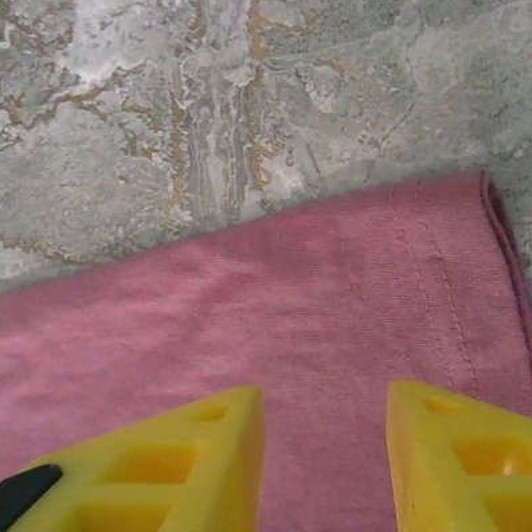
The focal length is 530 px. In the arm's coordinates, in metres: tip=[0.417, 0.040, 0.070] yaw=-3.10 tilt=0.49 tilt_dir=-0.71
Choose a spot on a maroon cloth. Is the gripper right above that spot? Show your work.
Maroon cloth: at (328, 300)
Going straight down, the gripper lands at: (390, 324)
Offset right in the image ≈ -0.017 m
Offset up in the image ≈ 0.005 m
Image right, in the arm's axes = (cos(yaw), sin(yaw)) = (cos(-3.10), sin(-3.10)) = (-0.999, -0.042)
Image up, in the arm's axes = (-sin(yaw), cos(yaw)) = (0.042, -0.999)
Move = offset right × image right + offset up × image up = -0.017 × (-0.999, -0.042) + 0.005 × (0.042, -0.999) = (0.017, -0.004) m
Goal = tip + move = (0.417, 0.040) + (0.017, -0.004) = (0.434, 0.036) m
Length of the move = √(0.017² + (-0.004)²) = 0.017 m
Lined up (within 0.02 m)? 0.017 < 0.02, so yes
